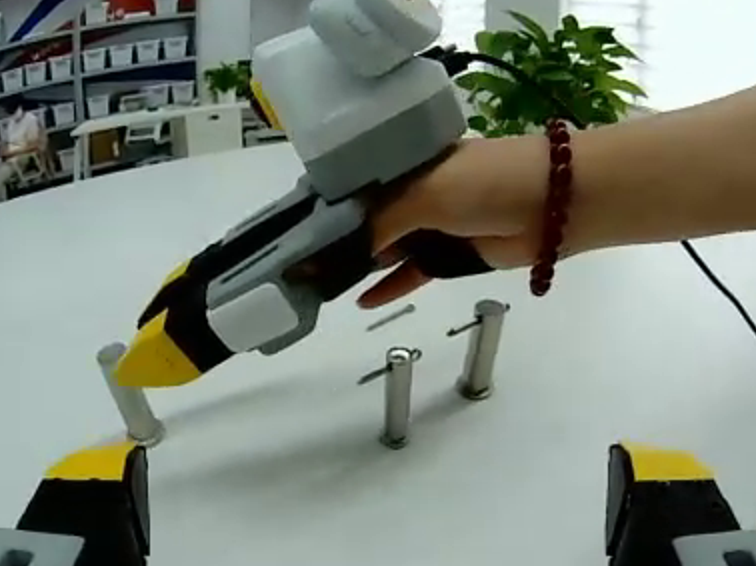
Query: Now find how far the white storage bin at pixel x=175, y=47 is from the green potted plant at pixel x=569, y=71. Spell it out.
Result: four hundred seventy-seven centimetres
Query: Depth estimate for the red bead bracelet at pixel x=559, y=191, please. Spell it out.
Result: fourteen centimetres
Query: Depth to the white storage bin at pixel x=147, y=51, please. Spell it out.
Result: three hundred eighty-seven centimetres
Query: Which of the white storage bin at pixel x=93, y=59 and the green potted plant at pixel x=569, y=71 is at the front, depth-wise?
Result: the green potted plant
